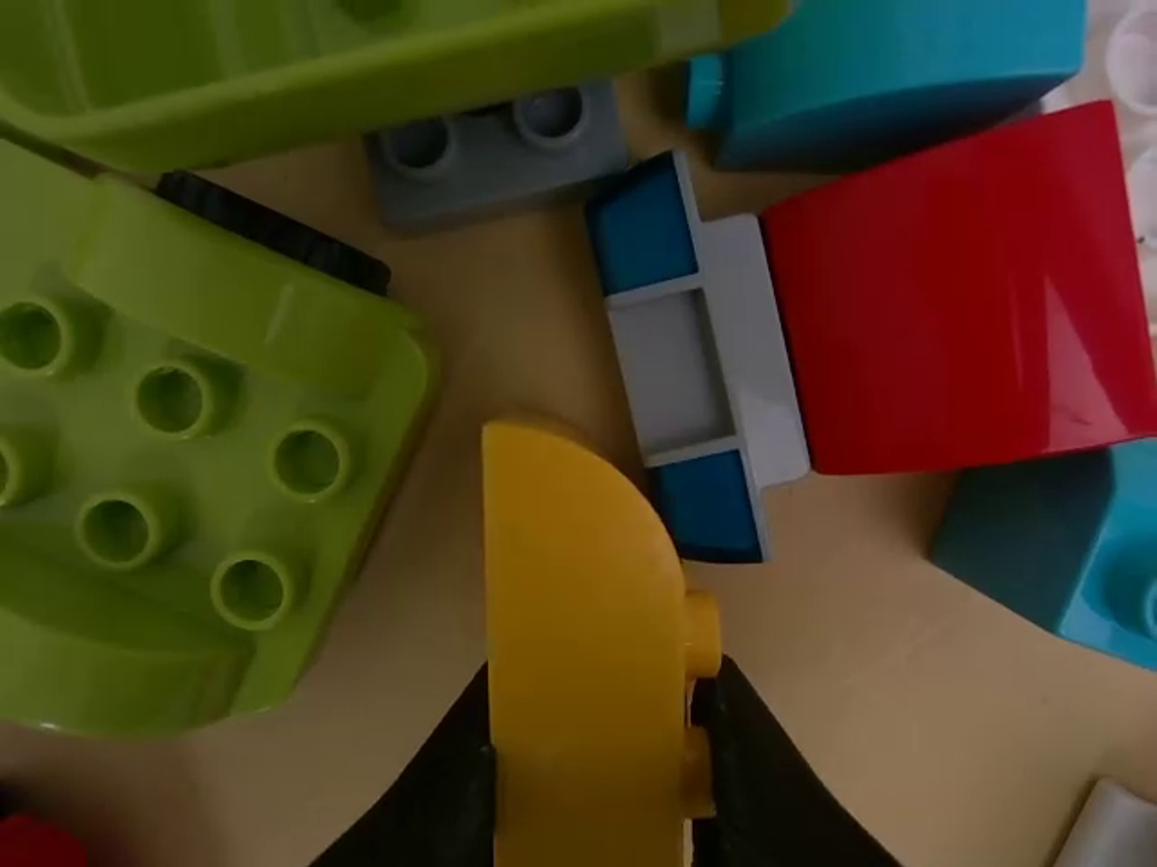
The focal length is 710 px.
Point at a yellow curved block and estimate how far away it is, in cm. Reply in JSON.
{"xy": [601, 640], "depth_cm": 6.6}
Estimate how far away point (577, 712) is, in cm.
6.7
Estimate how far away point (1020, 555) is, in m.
0.081
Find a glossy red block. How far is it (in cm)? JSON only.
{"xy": [959, 280], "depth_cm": 7.1}
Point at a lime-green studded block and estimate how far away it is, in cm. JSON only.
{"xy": [210, 401], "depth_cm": 7.6}
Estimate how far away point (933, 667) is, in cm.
10.2
